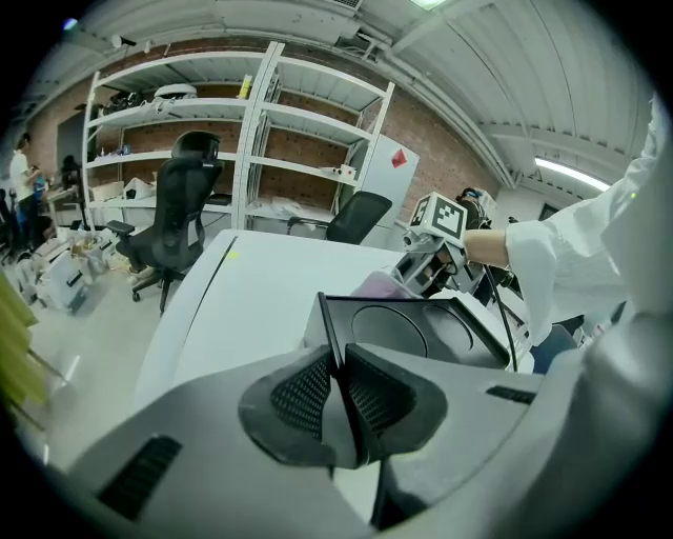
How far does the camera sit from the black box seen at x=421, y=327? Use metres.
0.158 m.
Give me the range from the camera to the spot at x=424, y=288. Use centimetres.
21.9 cm.
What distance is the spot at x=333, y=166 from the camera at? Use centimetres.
180.8 cm.
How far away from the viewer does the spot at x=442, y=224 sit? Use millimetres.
203 mm.
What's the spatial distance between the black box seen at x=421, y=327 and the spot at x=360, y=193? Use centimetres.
121.3 cm.
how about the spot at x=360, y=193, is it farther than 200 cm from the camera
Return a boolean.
False
